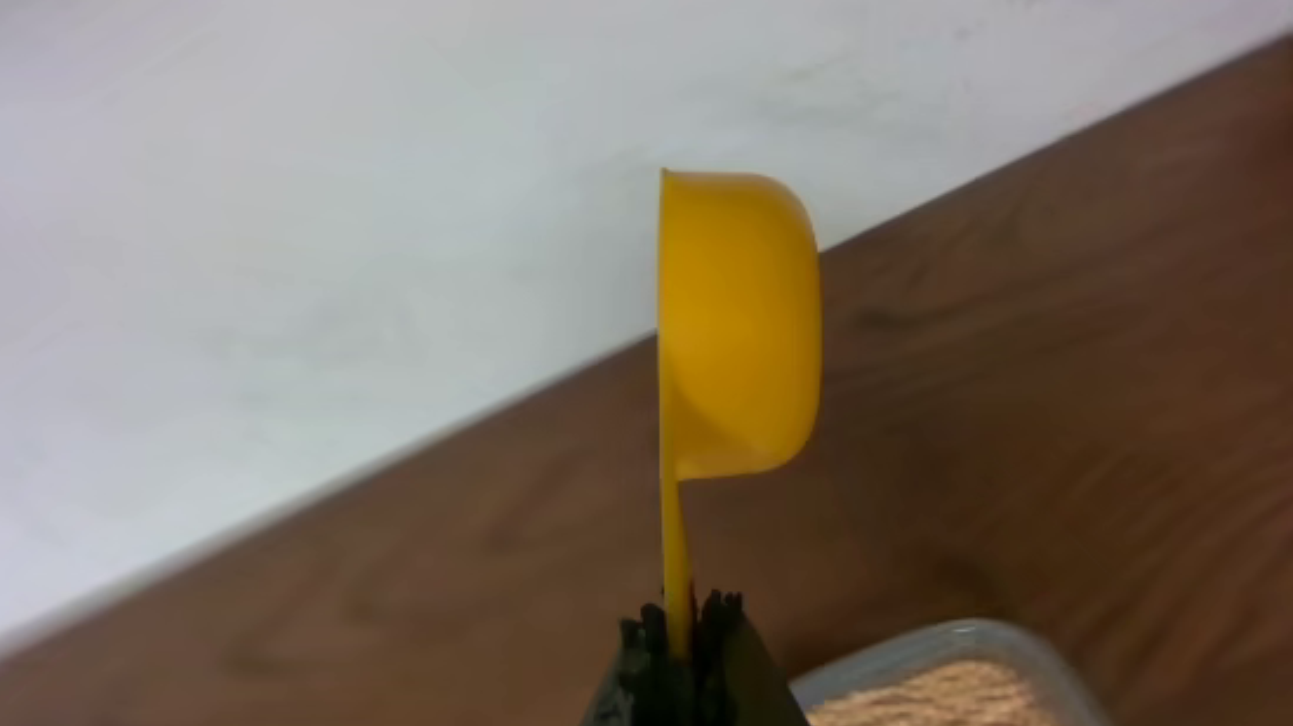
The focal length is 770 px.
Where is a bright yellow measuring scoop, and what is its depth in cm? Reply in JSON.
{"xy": [738, 267], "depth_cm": 10.7}
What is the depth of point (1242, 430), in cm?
43.5
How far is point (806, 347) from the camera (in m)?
0.109
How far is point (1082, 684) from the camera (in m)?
0.389
